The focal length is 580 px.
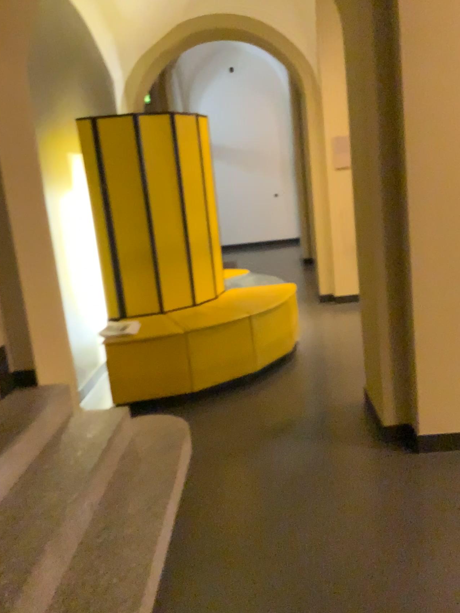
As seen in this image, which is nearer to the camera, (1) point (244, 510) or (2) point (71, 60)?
(1) point (244, 510)

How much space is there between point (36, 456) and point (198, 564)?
86cm

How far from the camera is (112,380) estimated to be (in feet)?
12.1

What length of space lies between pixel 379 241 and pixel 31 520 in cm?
194

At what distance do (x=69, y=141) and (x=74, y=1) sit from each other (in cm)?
107

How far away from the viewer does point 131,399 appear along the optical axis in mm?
3732

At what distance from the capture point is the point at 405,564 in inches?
84.2

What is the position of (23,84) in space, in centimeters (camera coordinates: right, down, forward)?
(-114, -122, 314)

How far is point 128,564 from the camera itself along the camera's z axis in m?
2.07

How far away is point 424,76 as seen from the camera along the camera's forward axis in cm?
251

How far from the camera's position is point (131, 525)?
7.50 ft

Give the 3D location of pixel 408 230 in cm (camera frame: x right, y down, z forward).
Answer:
(84, -36, 271)

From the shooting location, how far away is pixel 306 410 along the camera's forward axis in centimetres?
356

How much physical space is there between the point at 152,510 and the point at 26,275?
1413 millimetres

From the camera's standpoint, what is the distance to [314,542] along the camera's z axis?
2308 millimetres

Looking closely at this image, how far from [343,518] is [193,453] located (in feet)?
3.23

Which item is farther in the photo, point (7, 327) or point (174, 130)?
point (174, 130)

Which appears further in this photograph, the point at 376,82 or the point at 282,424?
the point at 282,424

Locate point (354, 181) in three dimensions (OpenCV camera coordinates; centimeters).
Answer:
(64, -65, 298)

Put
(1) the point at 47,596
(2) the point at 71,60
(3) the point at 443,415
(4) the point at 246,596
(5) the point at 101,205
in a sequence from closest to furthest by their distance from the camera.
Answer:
(1) the point at 47,596 → (4) the point at 246,596 → (3) the point at 443,415 → (5) the point at 101,205 → (2) the point at 71,60

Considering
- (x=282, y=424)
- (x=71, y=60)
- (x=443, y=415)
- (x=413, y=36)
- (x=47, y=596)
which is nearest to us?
(x=47, y=596)

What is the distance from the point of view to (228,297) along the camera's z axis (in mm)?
4384

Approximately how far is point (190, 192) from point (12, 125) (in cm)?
158
